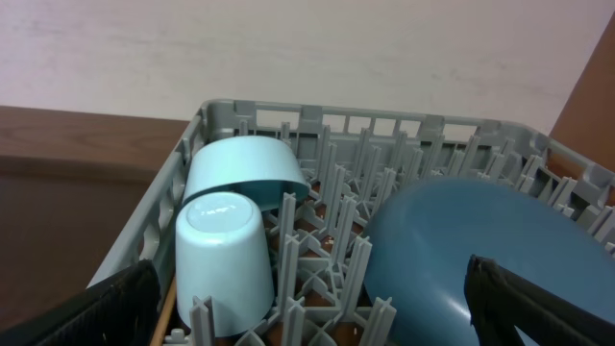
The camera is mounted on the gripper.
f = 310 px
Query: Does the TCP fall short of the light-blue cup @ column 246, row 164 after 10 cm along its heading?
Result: yes
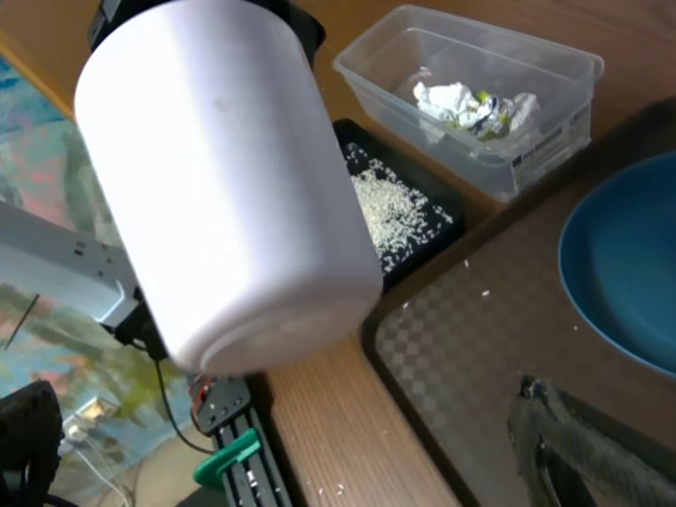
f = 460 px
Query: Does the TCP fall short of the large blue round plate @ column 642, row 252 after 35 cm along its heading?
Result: no
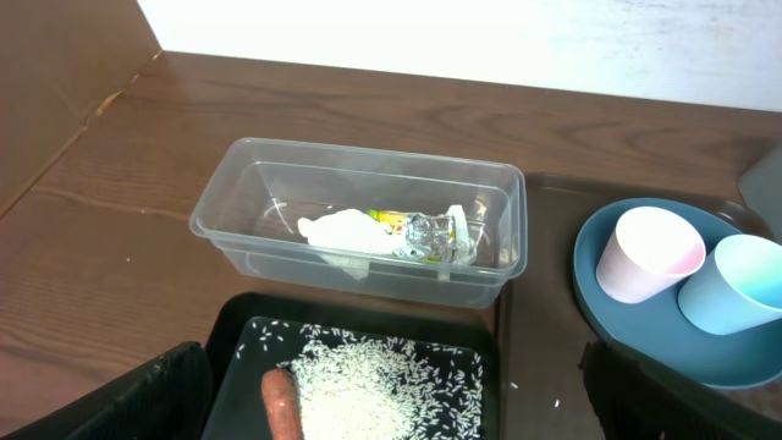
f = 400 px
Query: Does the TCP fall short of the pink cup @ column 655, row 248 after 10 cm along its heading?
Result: yes
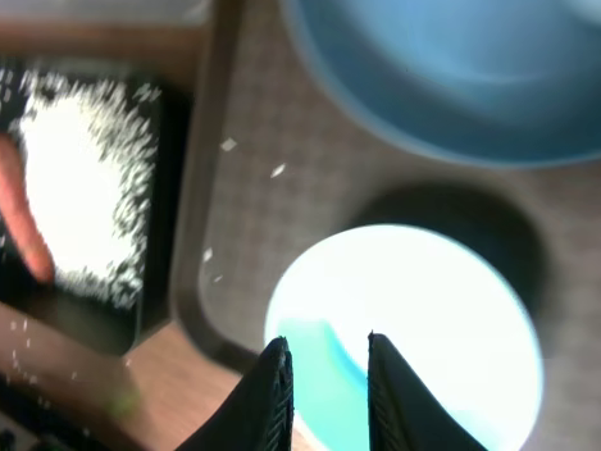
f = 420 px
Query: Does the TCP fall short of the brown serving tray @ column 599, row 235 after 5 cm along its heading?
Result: yes
